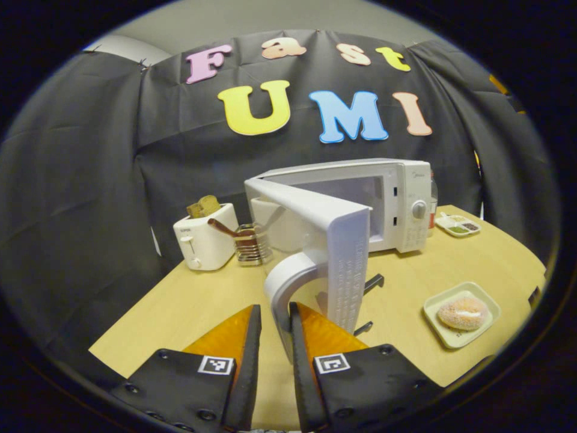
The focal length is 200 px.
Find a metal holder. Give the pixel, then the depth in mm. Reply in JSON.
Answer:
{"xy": [250, 243], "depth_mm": 523}

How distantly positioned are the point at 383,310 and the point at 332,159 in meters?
0.74

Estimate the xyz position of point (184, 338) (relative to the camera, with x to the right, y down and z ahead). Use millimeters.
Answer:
(-194, 268, 258)

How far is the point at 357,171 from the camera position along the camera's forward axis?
0.41 metres

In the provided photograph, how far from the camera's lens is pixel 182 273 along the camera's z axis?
0.52 meters

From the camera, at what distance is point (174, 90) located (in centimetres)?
68.6

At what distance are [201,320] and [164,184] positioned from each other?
2.424 feet

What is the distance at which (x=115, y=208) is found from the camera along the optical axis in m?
0.58

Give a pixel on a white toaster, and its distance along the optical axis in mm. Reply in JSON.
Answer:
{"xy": [202, 240], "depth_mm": 487}

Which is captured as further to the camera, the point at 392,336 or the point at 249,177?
the point at 249,177

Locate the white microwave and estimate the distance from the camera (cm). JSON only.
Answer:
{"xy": [397, 204], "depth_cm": 43.1}

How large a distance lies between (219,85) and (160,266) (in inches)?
43.43

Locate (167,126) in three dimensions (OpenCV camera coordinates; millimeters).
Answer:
(-582, -512, 710)

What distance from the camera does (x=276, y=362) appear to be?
217mm

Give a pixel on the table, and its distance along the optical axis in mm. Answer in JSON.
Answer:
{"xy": [176, 307], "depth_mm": 354}

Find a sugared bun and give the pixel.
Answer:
(463, 313)

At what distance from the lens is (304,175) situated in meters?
0.42

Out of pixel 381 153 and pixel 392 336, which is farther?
pixel 381 153

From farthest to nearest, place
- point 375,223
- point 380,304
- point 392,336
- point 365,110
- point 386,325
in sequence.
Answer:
point 365,110 > point 375,223 > point 380,304 > point 386,325 > point 392,336

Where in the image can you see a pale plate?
(440, 328)

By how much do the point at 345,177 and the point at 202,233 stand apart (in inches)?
15.65

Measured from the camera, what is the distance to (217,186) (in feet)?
2.65

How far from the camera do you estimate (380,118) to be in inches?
30.88
